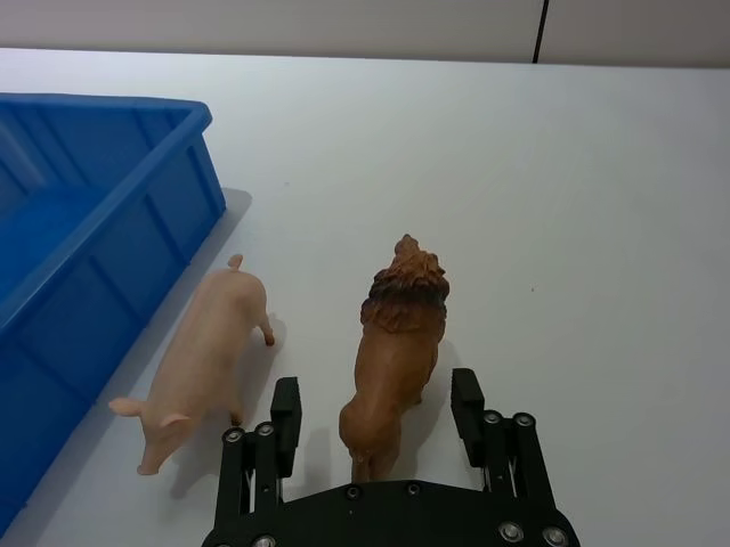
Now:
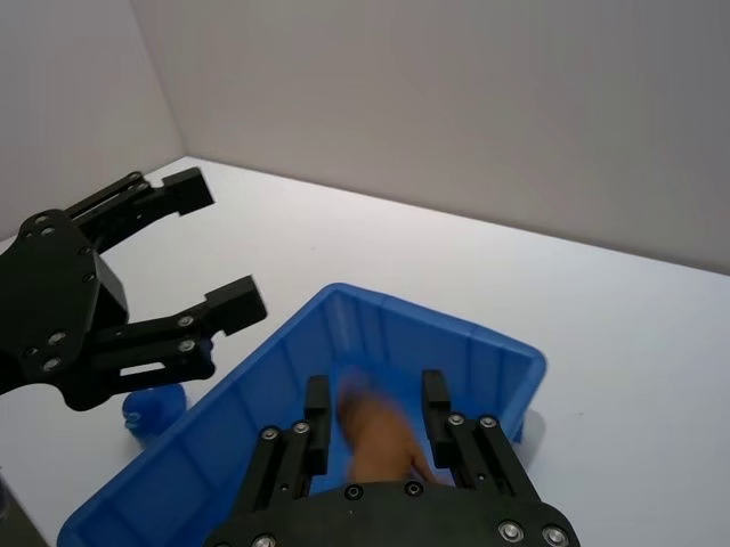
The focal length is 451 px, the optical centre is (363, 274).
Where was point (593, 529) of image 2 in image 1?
[285, 262]
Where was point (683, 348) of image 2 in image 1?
[382, 116]
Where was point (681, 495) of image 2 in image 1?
[364, 217]
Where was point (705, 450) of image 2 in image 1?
[388, 182]
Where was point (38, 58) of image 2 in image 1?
out of view
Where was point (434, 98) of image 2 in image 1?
out of view
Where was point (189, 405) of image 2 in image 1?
out of view
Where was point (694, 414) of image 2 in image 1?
[382, 159]
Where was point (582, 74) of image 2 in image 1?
out of view
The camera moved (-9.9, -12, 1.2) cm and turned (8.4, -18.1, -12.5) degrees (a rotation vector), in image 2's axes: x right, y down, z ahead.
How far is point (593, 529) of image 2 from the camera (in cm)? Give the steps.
Same point in image 1: (285, 262)
Lens distortion: small
With the camera's turn undone = (285, 262) rotated by (-8.4, 18.1, 12.5) degrees = (425, 327)
Disparity in y = 327 − 529 = -202 px
Pixels from centre = 327 − 274 = 53 px
Depth = (focal length × move down − pixels from centre × move ahead) ÷ disparity = (451 × (-12) − 53 × 1.2) ÷ (-202) = (-5412 − 63.6) ÷ (-202) = -5475.6 ÷ (-202) = 27.1 cm
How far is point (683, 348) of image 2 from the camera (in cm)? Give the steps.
Same point in image 1: (382, 116)
Lens distortion: small
With the camera's turn undone = (382, 116) rotated by (-8.4, 18.1, 12.5) degrees = (556, 202)
Disparity in y = 202 − 348 = -146 px
Pixels from centre = 202 − 274 = -72 px
Depth = (focal length × move down − pixels from centre × move ahead) ÷ disparity = (451 × (-12) − (-72) × 1.2) ÷ (-146) = (-5412 − (-86.4)) ÷ (-146) = -5325.6 ÷ (-146) = 36.5 cm
